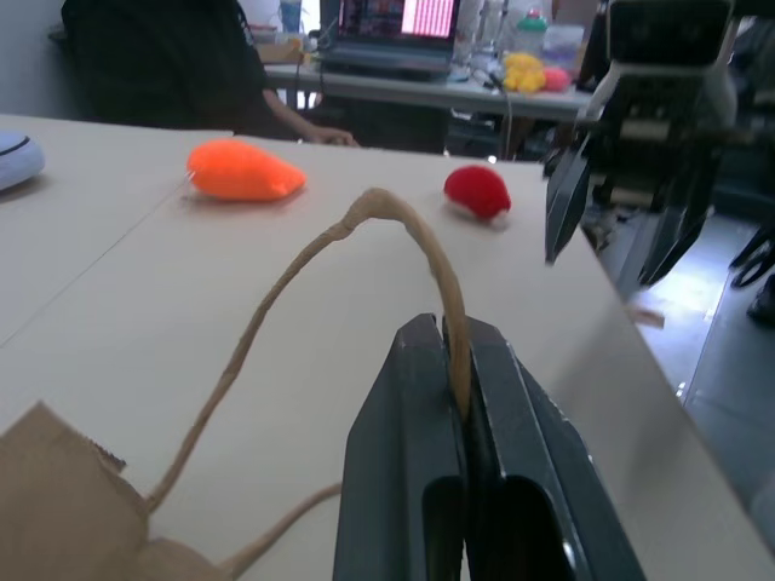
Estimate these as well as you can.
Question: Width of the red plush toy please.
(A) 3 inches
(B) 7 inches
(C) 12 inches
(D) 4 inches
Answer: A

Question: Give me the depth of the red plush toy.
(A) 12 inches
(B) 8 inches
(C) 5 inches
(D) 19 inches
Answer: D

